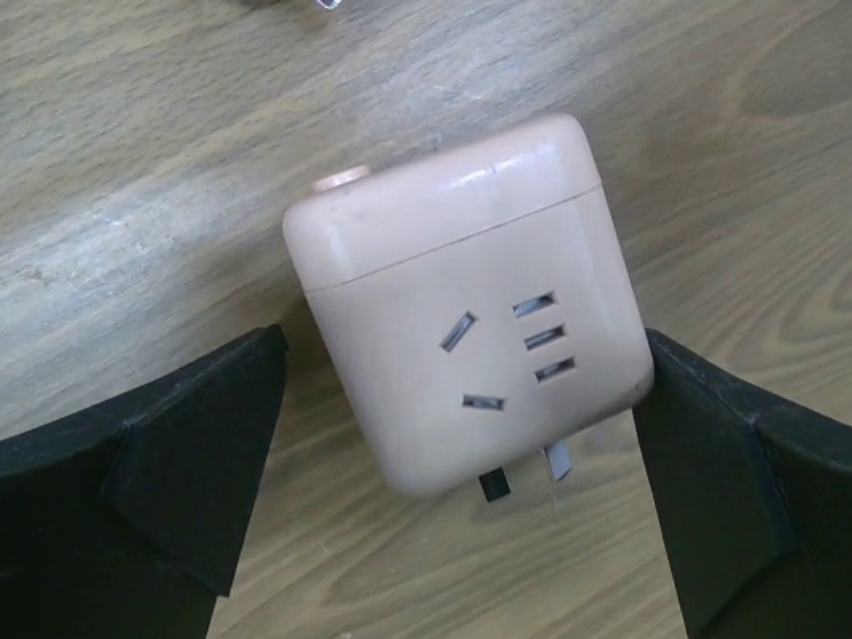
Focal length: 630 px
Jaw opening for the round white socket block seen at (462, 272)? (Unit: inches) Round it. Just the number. 2
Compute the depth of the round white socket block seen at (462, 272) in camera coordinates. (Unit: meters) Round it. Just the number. 0.11
